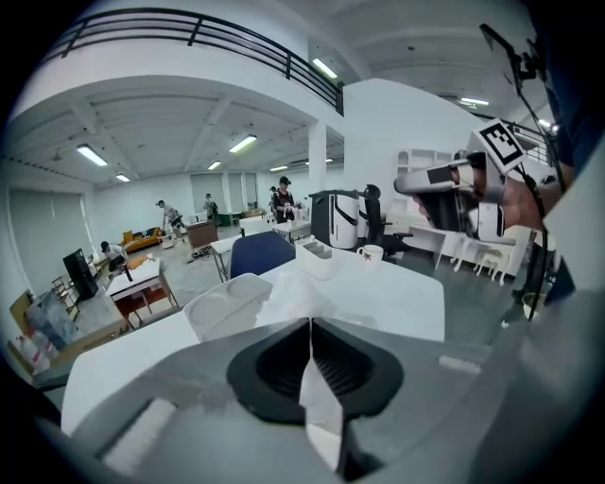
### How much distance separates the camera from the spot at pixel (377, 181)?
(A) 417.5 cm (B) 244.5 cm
(B) 244.5 cm

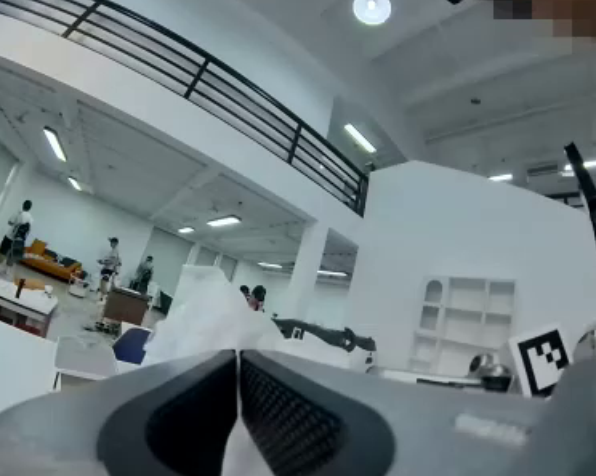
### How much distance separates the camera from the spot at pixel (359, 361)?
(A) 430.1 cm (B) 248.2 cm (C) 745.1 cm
(B) 248.2 cm

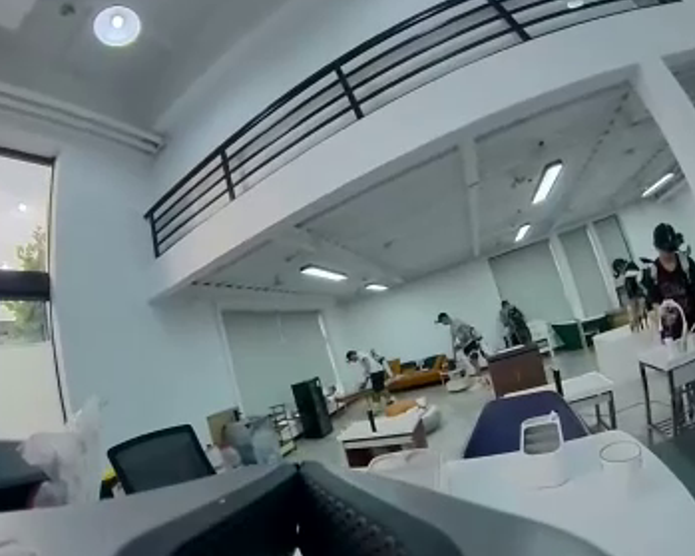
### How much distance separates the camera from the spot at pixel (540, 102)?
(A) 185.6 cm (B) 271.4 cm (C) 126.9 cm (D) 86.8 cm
(A) 185.6 cm

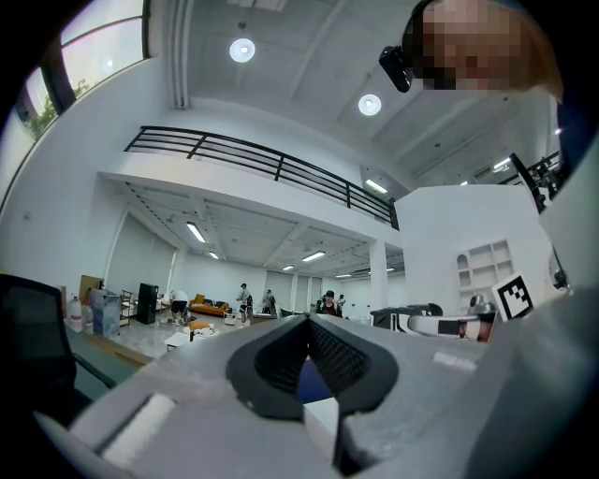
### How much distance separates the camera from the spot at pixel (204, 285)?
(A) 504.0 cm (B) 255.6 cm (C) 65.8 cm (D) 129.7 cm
(A) 504.0 cm

